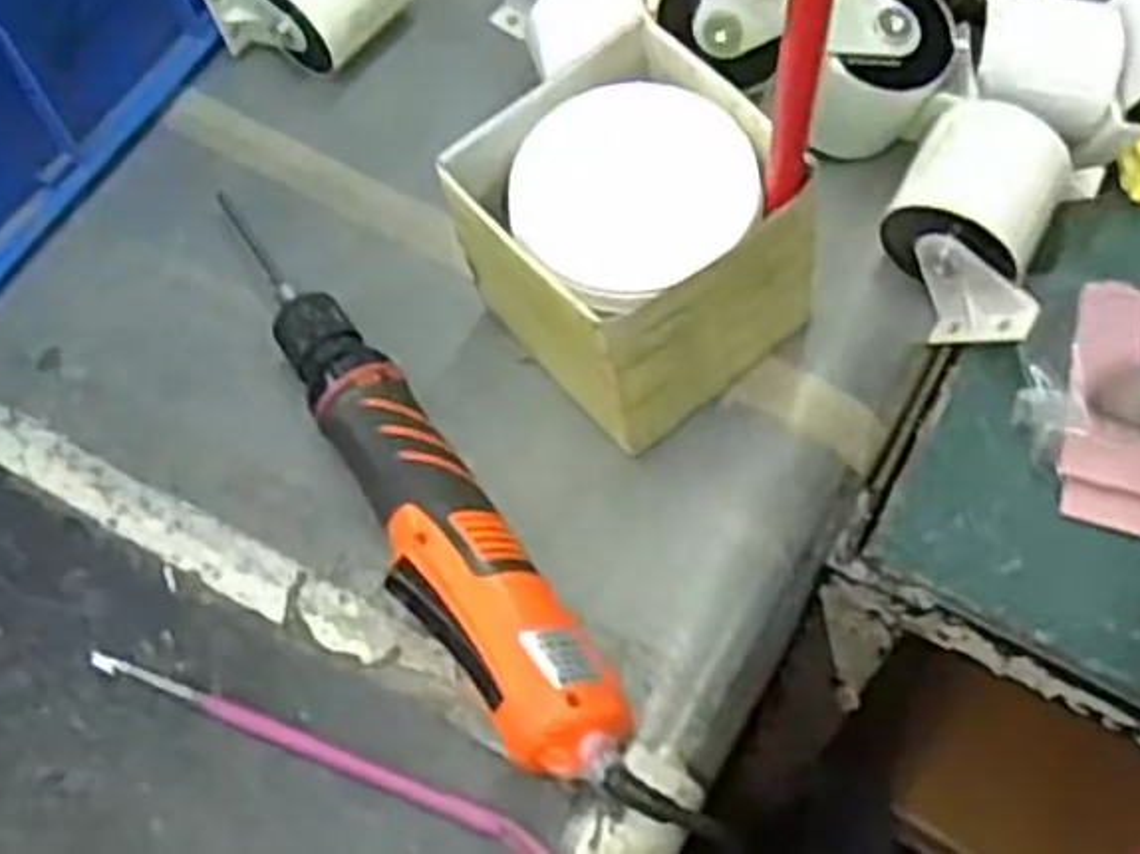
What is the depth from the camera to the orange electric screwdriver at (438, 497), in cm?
51.6
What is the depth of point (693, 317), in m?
0.476
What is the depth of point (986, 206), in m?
0.527
